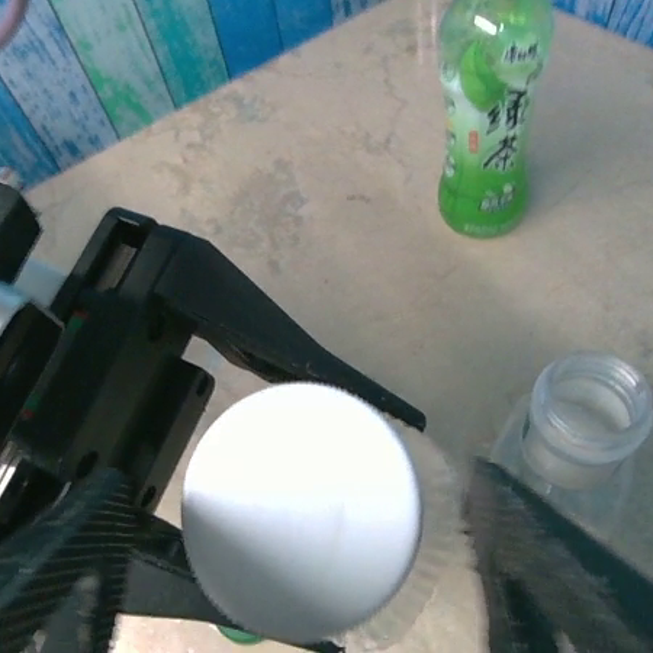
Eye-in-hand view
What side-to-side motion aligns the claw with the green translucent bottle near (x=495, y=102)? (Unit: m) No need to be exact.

right by 0.12 meters

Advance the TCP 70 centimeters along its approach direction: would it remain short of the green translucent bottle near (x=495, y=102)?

no

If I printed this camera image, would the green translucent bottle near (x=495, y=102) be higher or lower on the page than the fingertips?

higher

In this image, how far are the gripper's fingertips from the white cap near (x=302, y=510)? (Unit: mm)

roughly 8 millimeters

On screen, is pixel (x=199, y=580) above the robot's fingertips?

no

